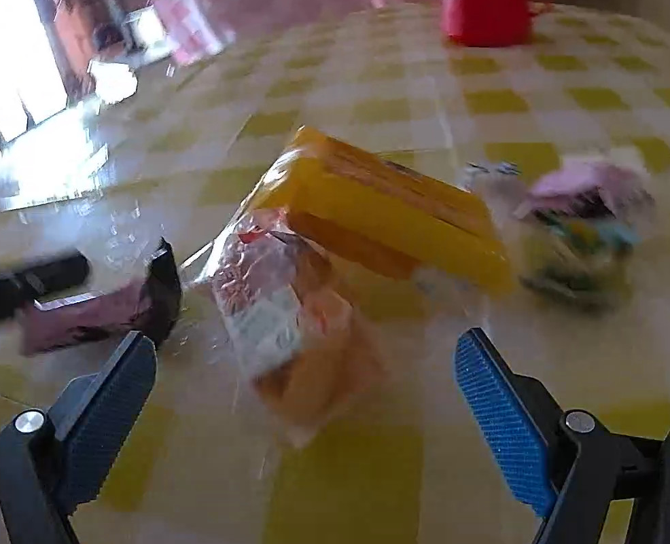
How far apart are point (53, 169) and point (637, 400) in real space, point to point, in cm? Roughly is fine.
63
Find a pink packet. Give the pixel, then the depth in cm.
(81, 317), 21 cm
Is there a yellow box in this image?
Yes.
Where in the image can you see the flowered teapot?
Flowered teapot not visible.
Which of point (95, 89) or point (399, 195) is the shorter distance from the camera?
point (399, 195)
